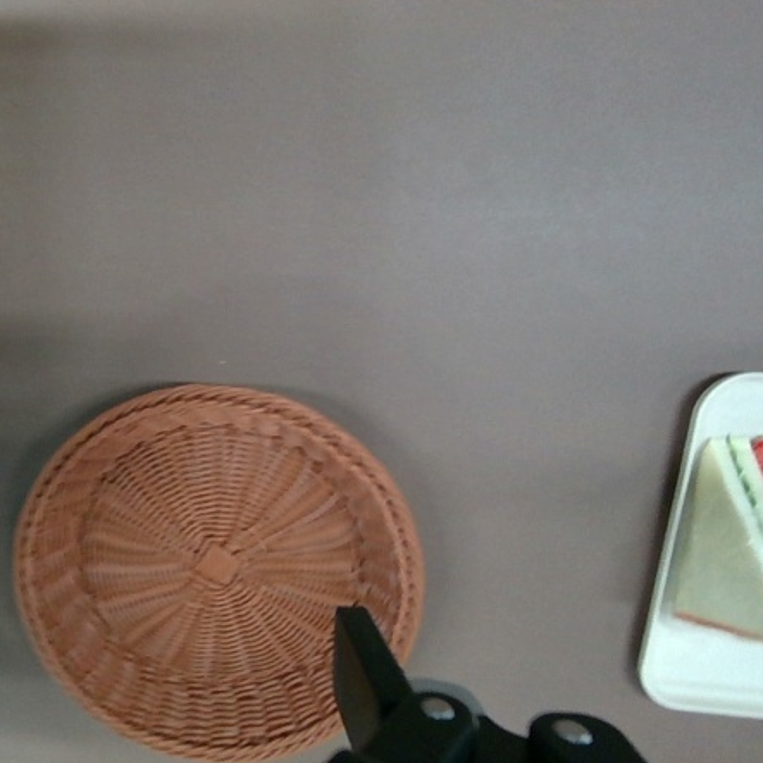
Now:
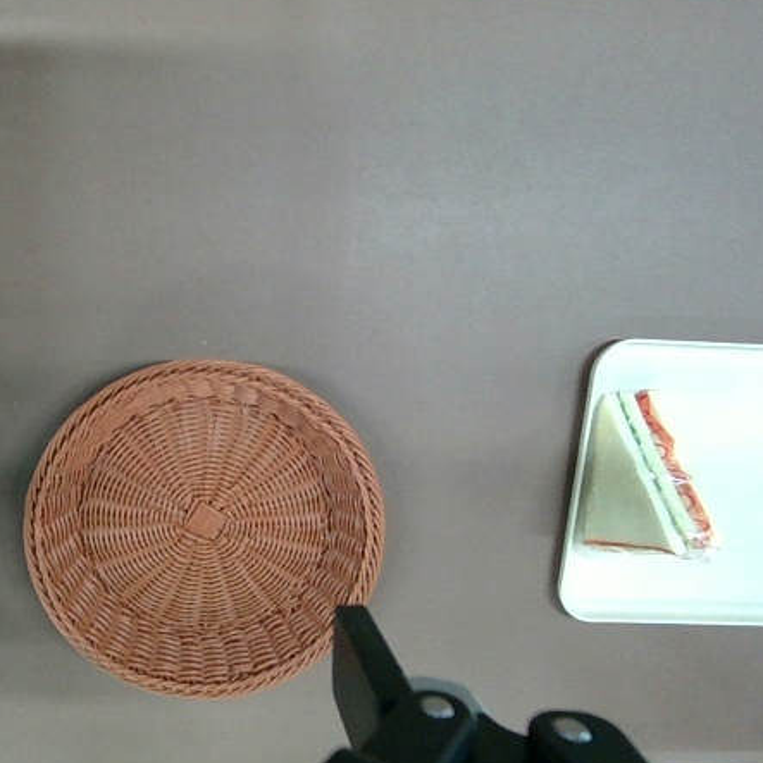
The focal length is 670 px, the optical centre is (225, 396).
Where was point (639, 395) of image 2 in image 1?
[756, 442]
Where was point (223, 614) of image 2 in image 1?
[236, 666]
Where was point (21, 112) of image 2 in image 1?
[20, 100]
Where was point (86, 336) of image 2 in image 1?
[90, 352]
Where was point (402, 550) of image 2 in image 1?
[447, 608]
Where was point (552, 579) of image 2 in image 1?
[631, 654]
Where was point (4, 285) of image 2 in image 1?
[1, 293]
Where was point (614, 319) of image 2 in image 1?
[726, 346]
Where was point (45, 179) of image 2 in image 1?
[46, 176]
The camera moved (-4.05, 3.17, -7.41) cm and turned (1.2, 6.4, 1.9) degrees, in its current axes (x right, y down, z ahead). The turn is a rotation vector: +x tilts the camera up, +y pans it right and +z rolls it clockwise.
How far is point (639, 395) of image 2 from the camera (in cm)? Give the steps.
In image 1: (756, 442)
Lens distortion: small
With the camera's turn undone = (756, 442) rotated by (-1.2, -6.4, -1.9) degrees = (646, 437)
Parallax in y = 437 - 395 = 42 px
Pixels from centre = 437 - 396 = 41 px
Depth = (focal length * move down - pixels from centre * move ahead) / parallax = (670 * 3.17 - 41 * (-7.41)) / 42 = (2123.9 - (-303.81)) / 42 = 2427.71 / 42 = 57.8 cm
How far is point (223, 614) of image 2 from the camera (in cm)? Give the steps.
In image 1: (236, 666)
Lens distortion: small
With the camera's turn undone = (236, 666) rotated by (-1.2, -6.4, -1.9) degrees = (170, 684)
Parallax in y = 684 - 614 = 70 px
Pixels from centre = 684 - 396 = 288 px
Depth = (focal length * move down - pixels from centre * move ahead) / parallax = (670 * 3.17 - 288 * (-7.41)) / 70 = (2123.9 - (-2134.08)) / 70 = 4257.98 / 70 = 60.8 cm
